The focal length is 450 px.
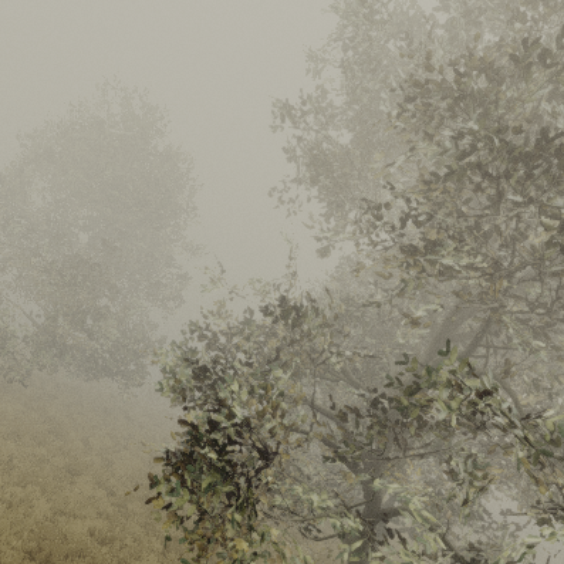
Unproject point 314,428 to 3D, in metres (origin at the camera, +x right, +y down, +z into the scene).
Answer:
(1.31, 6.24, 19.05)

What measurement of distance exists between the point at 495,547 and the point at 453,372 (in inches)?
160

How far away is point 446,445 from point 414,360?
6166 millimetres

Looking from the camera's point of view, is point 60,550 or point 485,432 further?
point 60,550

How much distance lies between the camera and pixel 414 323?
728cm

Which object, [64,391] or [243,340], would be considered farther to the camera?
[64,391]

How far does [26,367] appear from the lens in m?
19.0

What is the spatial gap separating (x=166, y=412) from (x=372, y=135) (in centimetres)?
3050

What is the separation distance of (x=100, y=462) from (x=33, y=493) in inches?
212

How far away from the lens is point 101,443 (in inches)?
677

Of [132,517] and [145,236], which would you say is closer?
[132,517]

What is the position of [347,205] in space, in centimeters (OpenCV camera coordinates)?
(163, -193, 1211)

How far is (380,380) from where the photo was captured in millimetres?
14057

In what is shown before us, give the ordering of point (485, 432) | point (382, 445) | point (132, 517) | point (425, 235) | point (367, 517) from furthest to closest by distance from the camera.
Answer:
point (132, 517) > point (367, 517) > point (382, 445) > point (425, 235) > point (485, 432)

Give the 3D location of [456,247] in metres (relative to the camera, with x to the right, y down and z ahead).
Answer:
(2.27, -0.42, 6.28)

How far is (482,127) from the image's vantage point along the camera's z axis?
231 inches

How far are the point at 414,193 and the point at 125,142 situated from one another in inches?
869

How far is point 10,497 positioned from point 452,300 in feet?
41.6

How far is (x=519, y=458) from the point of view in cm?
472

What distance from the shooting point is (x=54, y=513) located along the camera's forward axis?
10.4 metres

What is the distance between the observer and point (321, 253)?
12.4 meters

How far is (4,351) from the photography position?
1847 centimetres

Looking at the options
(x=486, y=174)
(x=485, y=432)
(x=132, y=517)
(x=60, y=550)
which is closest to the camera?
(x=485, y=432)
